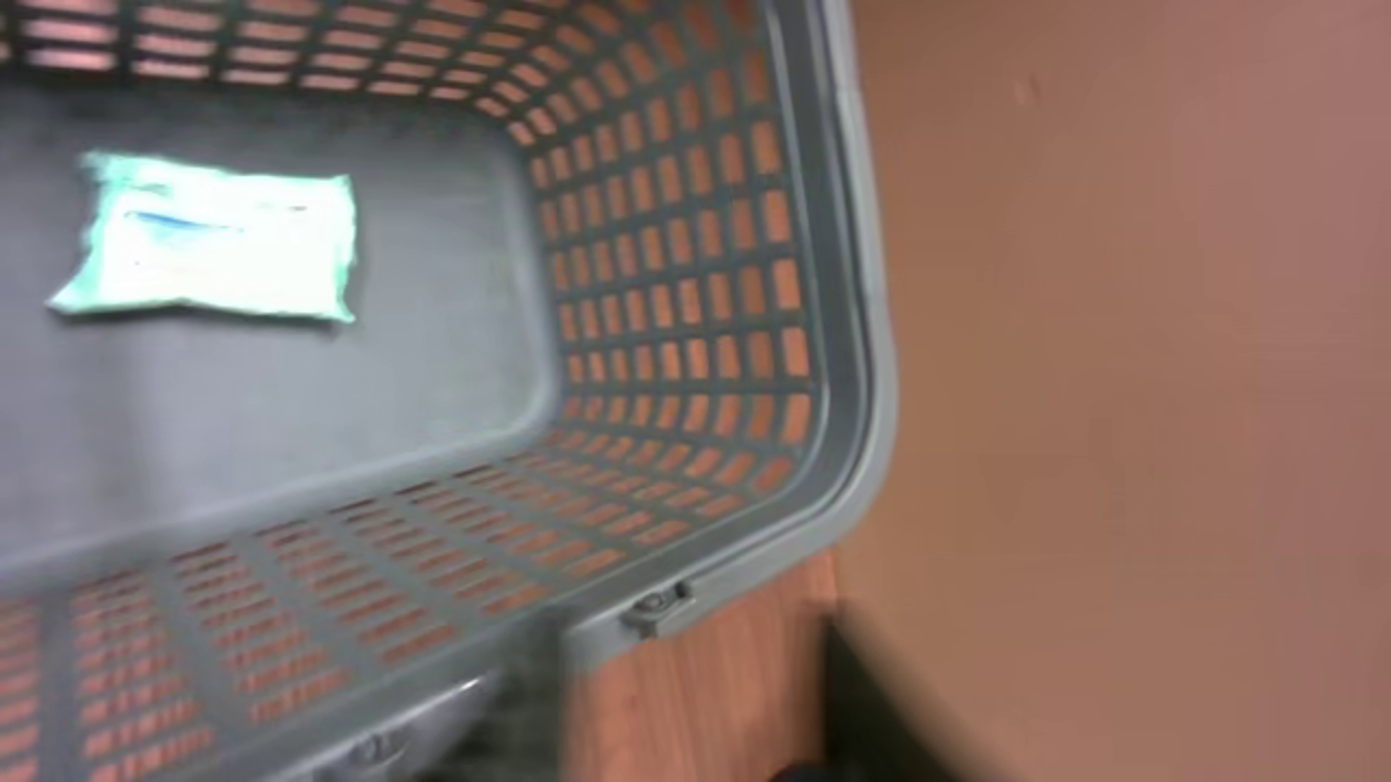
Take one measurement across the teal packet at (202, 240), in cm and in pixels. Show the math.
Actual size ≈ 7.2 cm
Endpoints: (201, 304), (204, 167)
Size in the image = √((204 − 201)² + (304 − 167)²) = 137 px
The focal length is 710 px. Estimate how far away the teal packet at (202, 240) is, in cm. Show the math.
Distance = focal length × actual size / size in the image = 710 × 7.2 / 137 = 37.3 cm
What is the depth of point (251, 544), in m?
0.343
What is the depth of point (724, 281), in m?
0.397
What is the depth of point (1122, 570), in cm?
55.7
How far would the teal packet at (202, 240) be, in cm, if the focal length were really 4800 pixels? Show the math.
Distance = focal length × actual size / size in the image = 4800 × 7.2 / 137 = 252.3 cm
